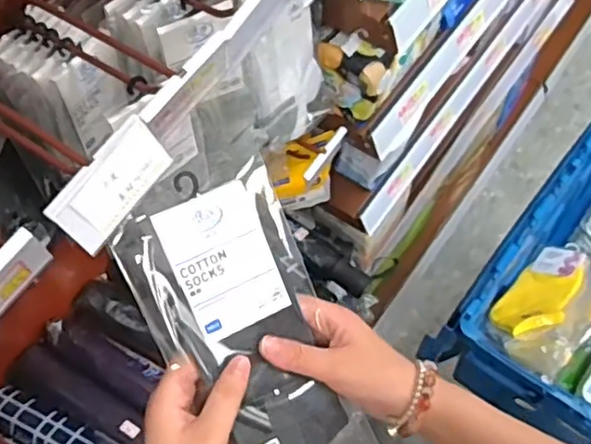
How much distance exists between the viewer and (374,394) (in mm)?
439

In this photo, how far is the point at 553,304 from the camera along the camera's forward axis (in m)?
0.897

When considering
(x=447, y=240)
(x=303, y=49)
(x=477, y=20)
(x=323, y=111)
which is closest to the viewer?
(x=303, y=49)

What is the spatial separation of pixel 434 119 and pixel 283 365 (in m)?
0.644

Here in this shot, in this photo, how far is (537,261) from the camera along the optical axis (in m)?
1.024

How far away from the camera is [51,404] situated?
868mm

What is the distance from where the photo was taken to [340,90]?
0.730 meters

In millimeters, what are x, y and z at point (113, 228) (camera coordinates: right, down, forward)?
(-115, 4, 405)

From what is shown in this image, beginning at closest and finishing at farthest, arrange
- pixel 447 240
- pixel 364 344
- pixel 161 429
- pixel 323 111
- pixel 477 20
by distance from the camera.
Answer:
pixel 161 429, pixel 364 344, pixel 323 111, pixel 477 20, pixel 447 240

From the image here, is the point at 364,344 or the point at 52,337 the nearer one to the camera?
the point at 364,344

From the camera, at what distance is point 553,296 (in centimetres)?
91.6

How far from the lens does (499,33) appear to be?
3.493 feet

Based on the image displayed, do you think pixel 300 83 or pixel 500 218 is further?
pixel 500 218

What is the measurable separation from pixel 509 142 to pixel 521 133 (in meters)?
0.051

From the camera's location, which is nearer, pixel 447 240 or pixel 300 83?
pixel 300 83

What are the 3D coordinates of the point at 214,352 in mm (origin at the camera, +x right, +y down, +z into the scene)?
(-54, 86, 419)

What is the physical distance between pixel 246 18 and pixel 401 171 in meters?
0.564

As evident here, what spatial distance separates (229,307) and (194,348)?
0.117ft

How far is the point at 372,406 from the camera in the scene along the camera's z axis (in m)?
0.444

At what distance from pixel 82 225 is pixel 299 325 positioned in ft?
0.545

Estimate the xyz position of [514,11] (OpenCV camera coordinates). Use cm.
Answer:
(34.6, -33.2, 105.7)

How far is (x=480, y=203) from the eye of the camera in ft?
5.628

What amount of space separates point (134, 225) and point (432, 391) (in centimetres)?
22.8
